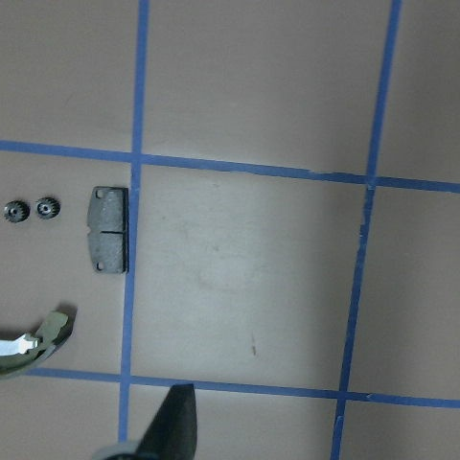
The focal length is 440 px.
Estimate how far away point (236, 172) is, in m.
0.48
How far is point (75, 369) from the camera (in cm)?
49.0
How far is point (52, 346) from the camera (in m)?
0.47
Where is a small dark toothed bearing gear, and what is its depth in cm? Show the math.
Position in the image: (47, 206)
Endpoints: (35, 207), (59, 207)
Size in the image = 59 − 35 = 24 px
Real size ≈ 2.5 cm
Depth = focal length × real size ÷ size in the image = 440 × 2.5 ÷ 24 = 45.8 cm
